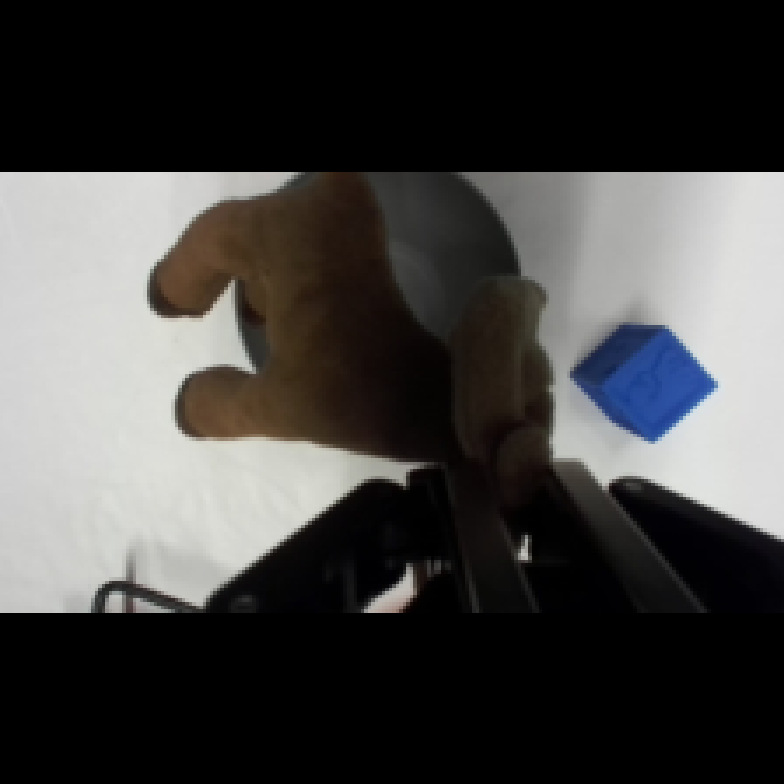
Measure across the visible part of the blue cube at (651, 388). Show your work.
Actual span: about 7.0 cm
Endpoints: (609, 340), (678, 419)
Apparent span = sqrt((678 - 609)^2 + (419 - 340)^2) = 105 px
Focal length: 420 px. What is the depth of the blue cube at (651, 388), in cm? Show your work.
Distance = focal length * actual span / apparent span = 420 * 7.0 / 105 = 28.0 cm
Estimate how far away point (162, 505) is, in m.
0.34
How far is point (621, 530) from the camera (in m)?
0.09
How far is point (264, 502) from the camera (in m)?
0.34
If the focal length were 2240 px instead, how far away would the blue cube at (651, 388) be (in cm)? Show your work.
Distance = focal length * actual span / apparent span = 2240 * 7.0 / 105 = 149.3 cm
